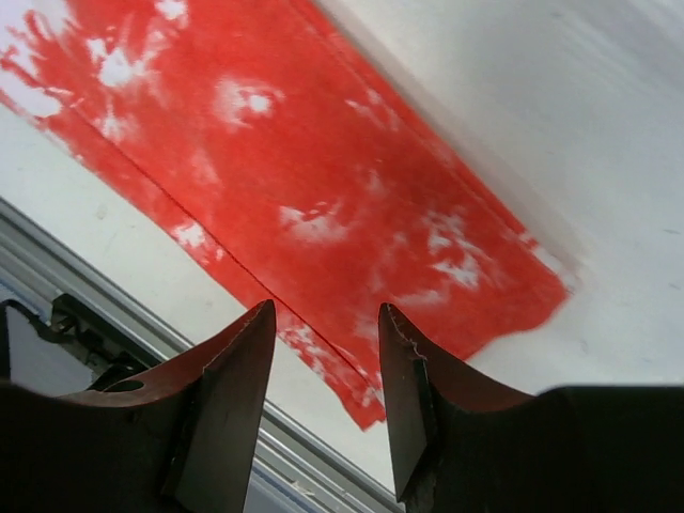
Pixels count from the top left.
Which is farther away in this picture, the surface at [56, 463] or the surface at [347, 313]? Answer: The surface at [347, 313]
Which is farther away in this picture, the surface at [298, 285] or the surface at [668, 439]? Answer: The surface at [298, 285]
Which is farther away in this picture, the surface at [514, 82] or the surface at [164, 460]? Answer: The surface at [514, 82]
